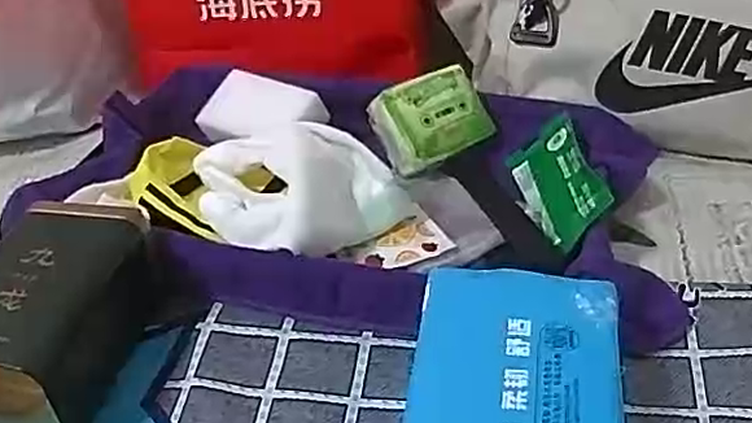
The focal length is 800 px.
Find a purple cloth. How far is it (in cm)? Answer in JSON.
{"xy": [306, 292], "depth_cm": 41.7}
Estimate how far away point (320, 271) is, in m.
0.41
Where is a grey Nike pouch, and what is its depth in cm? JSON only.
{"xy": [682, 26], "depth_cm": 49.1}
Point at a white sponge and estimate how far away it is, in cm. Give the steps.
Location: (261, 104)
Opposite edges: (199, 112), (311, 89)
Size in the image = √((311 − 199)² + (112 − 89)²) = 114 px
Physical size ≈ 7.9 cm
Distance = focal length × physical size / size in the image = 800 × 7.9 / 114 = 55.4 cm
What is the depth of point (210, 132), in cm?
54.1
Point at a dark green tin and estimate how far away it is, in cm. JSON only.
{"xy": [47, 338], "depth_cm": 34.3}
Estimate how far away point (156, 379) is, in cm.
40.2
